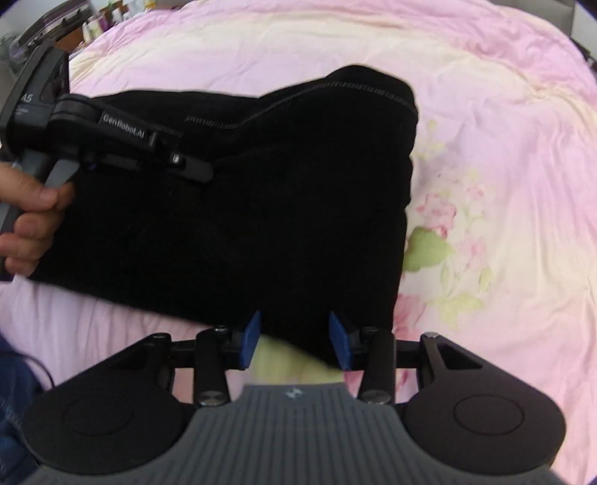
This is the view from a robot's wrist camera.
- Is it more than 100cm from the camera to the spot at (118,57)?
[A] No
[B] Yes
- [A] No
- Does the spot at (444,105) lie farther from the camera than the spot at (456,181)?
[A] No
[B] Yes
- [B] Yes
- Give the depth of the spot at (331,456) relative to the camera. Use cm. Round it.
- 4cm
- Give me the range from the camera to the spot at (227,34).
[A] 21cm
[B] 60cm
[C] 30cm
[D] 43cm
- [D] 43cm
